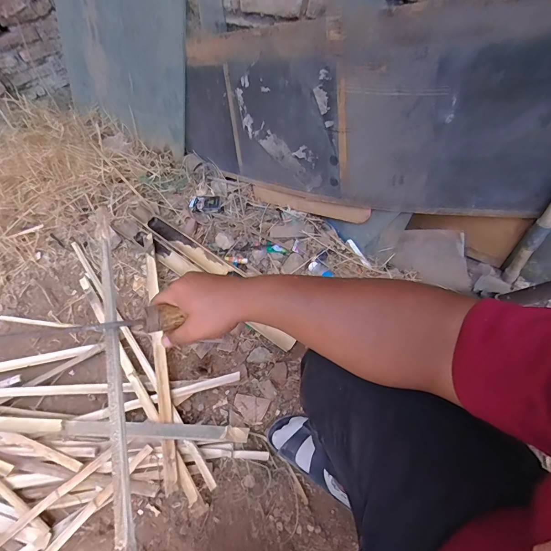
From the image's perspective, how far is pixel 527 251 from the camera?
90.2cm

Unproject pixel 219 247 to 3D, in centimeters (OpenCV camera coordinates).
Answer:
(-18.5, -9.2, 111.9)

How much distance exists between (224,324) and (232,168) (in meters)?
0.99

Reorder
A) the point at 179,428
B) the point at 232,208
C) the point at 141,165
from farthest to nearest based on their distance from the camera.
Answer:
the point at 141,165 → the point at 232,208 → the point at 179,428

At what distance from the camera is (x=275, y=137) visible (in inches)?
40.27

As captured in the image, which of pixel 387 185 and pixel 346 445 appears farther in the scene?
pixel 387 185

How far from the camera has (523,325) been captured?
276mm

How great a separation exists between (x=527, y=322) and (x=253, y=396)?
65.3 centimetres

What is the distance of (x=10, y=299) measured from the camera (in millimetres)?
1067

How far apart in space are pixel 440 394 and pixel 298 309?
0.17 m

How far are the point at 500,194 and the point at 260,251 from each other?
666 millimetres

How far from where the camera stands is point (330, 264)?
1.03m

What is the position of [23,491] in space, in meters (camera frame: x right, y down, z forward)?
(-0.538, 0.461, 0.727)

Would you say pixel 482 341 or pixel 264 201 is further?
pixel 264 201

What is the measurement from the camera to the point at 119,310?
1.02m

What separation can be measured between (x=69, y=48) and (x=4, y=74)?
33.9cm

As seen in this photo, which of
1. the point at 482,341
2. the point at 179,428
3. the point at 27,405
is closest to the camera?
the point at 482,341

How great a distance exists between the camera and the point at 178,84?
1253 mm

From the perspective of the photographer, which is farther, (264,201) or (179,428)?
(264,201)

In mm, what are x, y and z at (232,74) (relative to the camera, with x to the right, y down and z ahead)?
(-130, -615, 1040)

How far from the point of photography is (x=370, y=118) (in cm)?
82.8

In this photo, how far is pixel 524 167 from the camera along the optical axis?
80.6 cm

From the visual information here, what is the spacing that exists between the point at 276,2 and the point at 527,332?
1.08m
